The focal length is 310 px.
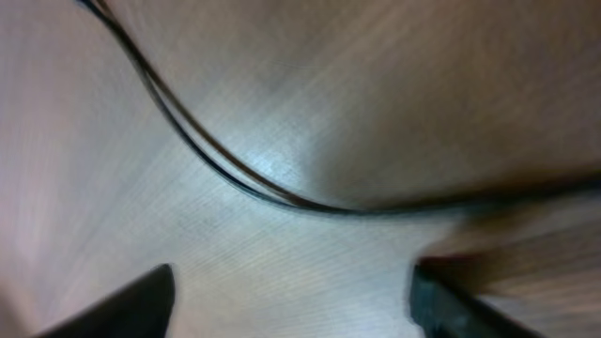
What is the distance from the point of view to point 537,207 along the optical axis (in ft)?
0.234

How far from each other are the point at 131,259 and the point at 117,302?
0.176 meters

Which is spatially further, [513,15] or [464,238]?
[464,238]

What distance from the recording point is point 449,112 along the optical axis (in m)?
0.074

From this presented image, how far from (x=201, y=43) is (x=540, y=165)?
10.8 cm

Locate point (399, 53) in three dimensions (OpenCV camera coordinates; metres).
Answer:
(0.025, -0.028, 0.076)

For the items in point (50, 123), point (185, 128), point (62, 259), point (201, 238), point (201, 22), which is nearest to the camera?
point (201, 22)

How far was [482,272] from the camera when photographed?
0.277 feet

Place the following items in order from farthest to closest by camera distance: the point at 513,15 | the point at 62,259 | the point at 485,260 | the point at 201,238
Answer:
the point at 62,259 > the point at 201,238 > the point at 485,260 > the point at 513,15

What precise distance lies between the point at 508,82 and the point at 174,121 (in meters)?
0.121

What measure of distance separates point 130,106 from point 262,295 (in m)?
0.112

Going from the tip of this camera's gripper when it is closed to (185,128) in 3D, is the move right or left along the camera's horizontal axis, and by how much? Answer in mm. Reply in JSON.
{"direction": "left", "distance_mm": 48}

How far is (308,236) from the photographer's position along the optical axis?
0.115m

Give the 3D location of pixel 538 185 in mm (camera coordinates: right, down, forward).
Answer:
(56, 4, 70)

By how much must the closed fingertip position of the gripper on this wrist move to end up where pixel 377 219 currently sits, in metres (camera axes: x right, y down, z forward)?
(0.026, -0.019, 0.001)

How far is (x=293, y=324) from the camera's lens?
14.0cm

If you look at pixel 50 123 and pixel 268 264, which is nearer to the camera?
pixel 268 264

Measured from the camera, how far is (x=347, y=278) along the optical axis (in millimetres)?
112

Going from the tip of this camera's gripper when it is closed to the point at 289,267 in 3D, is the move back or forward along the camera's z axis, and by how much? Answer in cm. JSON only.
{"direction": "forward", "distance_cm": 3.3}

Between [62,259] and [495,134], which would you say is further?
[62,259]

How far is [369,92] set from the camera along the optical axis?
83mm

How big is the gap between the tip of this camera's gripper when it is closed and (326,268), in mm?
24

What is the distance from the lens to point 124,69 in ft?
0.461

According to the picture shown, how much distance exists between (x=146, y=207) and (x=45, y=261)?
305mm

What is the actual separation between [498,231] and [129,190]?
0.604 ft

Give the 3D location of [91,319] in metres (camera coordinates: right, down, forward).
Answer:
(-0.041, 0.030, 0.060)

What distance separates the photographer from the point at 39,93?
0.200m
